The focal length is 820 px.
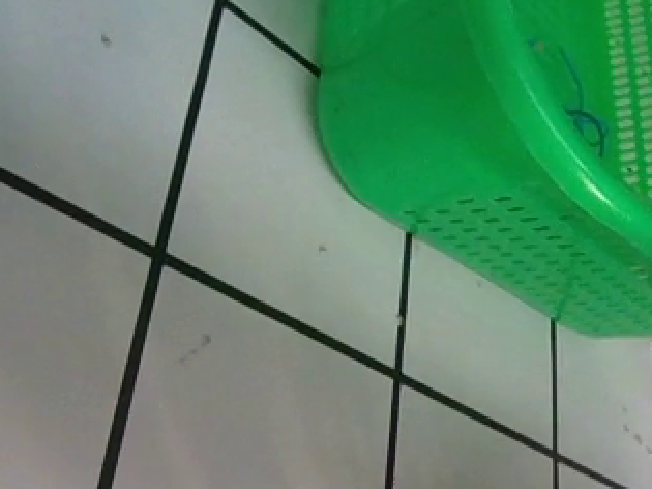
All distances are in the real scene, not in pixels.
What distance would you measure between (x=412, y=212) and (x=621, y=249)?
7.0cm

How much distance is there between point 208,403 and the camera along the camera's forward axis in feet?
0.734

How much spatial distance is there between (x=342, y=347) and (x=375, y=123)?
73 millimetres

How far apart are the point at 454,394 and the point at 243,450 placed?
10.3 cm

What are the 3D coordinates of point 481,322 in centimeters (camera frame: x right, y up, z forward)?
(6.3, -3.2, 33.0)

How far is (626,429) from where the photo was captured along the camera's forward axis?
1.271 feet

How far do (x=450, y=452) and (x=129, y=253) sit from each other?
0.140 m

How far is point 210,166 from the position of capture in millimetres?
252

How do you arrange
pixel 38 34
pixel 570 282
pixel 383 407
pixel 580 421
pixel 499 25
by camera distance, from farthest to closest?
pixel 580 421
pixel 570 282
pixel 383 407
pixel 38 34
pixel 499 25

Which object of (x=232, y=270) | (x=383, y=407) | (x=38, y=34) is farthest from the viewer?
(x=383, y=407)

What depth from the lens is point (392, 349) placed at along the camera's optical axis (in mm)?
286

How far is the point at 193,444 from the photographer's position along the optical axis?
21.6 cm

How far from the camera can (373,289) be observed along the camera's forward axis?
289 mm

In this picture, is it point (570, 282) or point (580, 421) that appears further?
point (580, 421)

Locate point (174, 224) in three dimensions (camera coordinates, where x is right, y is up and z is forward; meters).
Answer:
(-0.043, 0.005, 0.235)

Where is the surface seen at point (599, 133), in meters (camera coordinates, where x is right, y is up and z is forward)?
(0.146, 0.059, 0.442)

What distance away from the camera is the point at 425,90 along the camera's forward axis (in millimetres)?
244

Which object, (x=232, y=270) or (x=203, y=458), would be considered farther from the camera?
(x=232, y=270)

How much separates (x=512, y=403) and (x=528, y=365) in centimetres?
2.4

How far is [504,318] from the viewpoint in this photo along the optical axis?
342 mm

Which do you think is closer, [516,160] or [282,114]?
[516,160]

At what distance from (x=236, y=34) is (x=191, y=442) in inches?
5.45

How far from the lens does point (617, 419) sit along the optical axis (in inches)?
15.19
